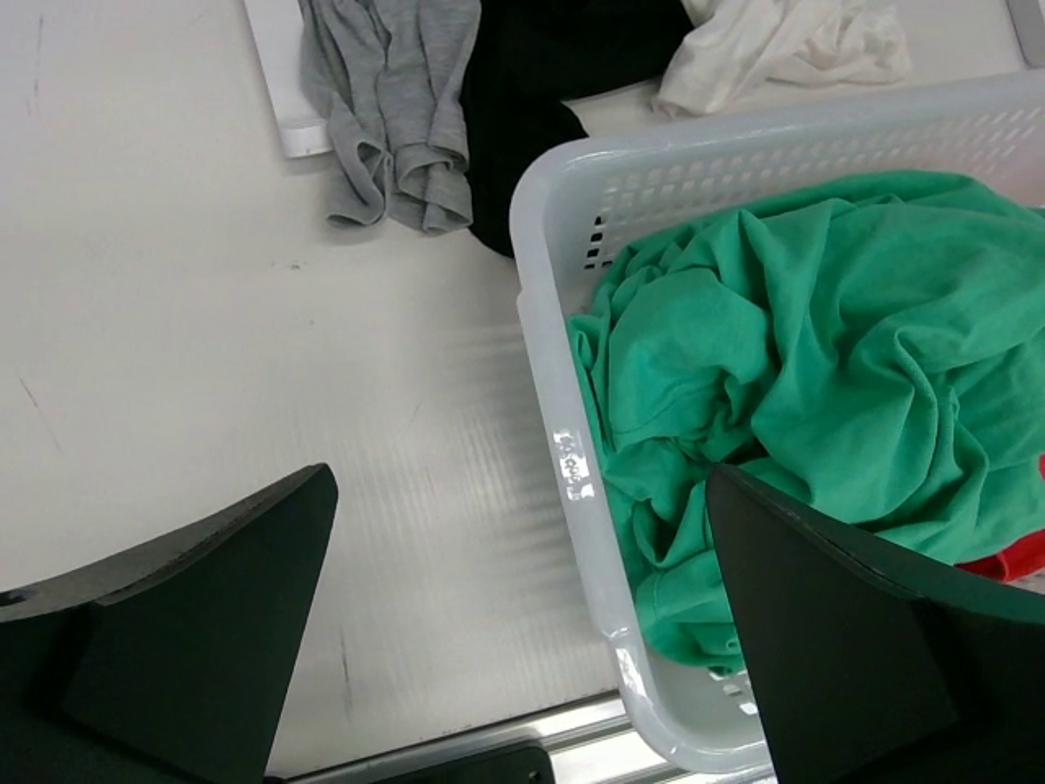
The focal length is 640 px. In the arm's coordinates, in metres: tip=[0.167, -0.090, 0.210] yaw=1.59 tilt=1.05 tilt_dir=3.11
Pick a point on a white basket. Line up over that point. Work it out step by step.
White basket: at (596, 195)
Going straight down, the gripper lands at: (489, 492)
Offset right in the picture ~ 0.046 m
Offset up in the picture ~ 0.136 m
Picture right, in the arm's axes = (cos(yaw), sin(yaw)) = (cos(1.59), sin(1.59)) = (-0.019, 1.000)
Picture up, in the arm's axes = (-sin(yaw), cos(yaw)) = (-1.000, -0.019)
Move = offset right * picture right + offset up * picture up = 0.046 * (-0.019, 1.000) + 0.136 * (-1.000, -0.019) = (-0.137, 0.043) m
New position = tip + move = (0.167, -0.090) + (-0.137, 0.043) = (0.030, -0.047) m
Distance to move = sqrt((-0.137)**2 + 0.043**2) = 0.144 m
Lined up to begin with (within 0.02 m)? 0.144 >= 0.02, so no
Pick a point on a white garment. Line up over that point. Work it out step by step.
White garment: at (800, 41)
Going straight down, the gripper lands at: (489, 492)
Offset right in the picture ~ 0.197 m
Offset up in the picture ~ 0.286 m
Picture right, in the arm's axes = (cos(yaw), sin(yaw)) = (cos(1.59), sin(1.59)) = (-0.019, 1.000)
Picture up, in the arm's axes = (-sin(yaw), cos(yaw)) = (-1.000, -0.019)
Move = offset right * picture right + offset up * picture up = 0.197 * (-0.019, 1.000) + 0.286 * (-1.000, -0.019) = (-0.290, 0.192) m
New position = tip + move = (0.167, -0.090) + (-0.290, 0.192) = (-0.123, 0.102) m
Distance to move = sqrt((-0.290)**2 + 0.192**2) = 0.348 m
Lined up to begin with (within 0.02 m)? 0.348 >= 0.02, so no
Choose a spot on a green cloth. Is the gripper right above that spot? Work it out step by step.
Green cloth: at (836, 338)
Going straight down, the gripper lands at: (489, 492)
Offset right in the picture ~ 0.141 m
Offset up in the picture ~ 0.061 m
Picture right, in the arm's axes = (cos(yaw), sin(yaw)) = (cos(1.59), sin(1.59)) = (-0.019, 1.000)
Picture up, in the arm's axes = (-sin(yaw), cos(yaw)) = (-1.000, -0.019)
Move = offset right * picture right + offset up * picture up = 0.141 * (-0.019, 1.000) + 0.061 * (-1.000, -0.019) = (-0.064, 0.140) m
New position = tip + move = (0.167, -0.090) + (-0.064, 0.140) = (0.103, 0.050) m
Distance to move = sqrt((-0.064)**2 + 0.140**2) = 0.154 m
Lined up (within 0.02 m)? 0.154 >= 0.02, so no
